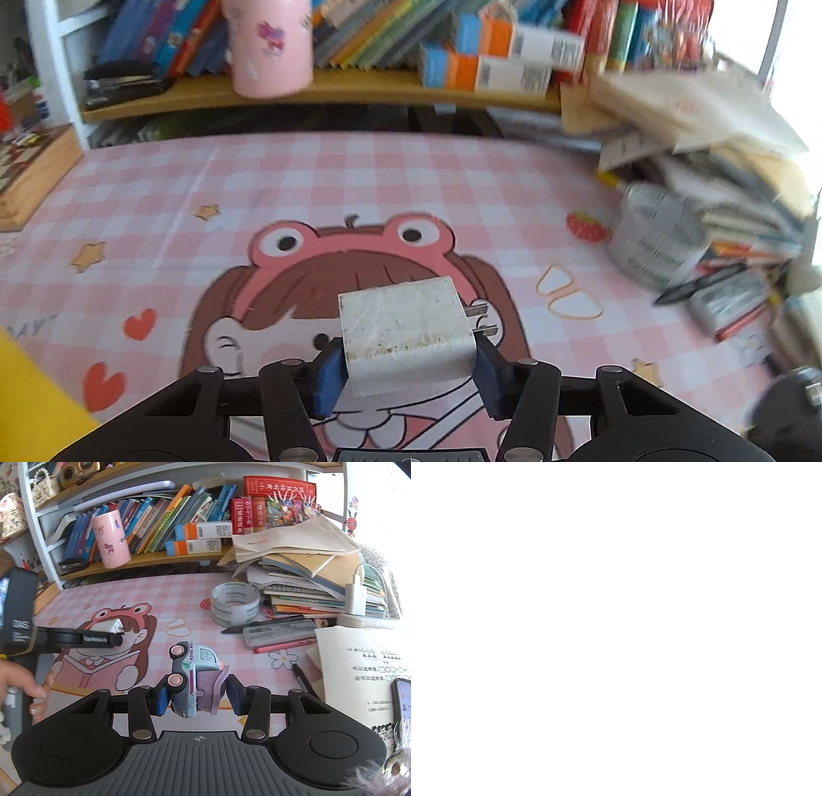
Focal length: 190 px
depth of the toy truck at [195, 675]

It's roughly 118 mm from the lens.

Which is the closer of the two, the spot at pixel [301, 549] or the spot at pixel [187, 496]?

Going with the spot at pixel [301, 549].

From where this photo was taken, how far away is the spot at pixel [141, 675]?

Around 252 mm.

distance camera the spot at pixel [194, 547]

The camera is 464 mm from the spot at pixel [194, 547].

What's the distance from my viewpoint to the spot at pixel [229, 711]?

Around 201 mm.

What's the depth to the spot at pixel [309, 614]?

Estimated at 283 mm.

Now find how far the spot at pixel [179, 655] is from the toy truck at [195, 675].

Roughly 17 mm in a straight line.

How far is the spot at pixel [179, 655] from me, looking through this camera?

Approximately 126 mm.

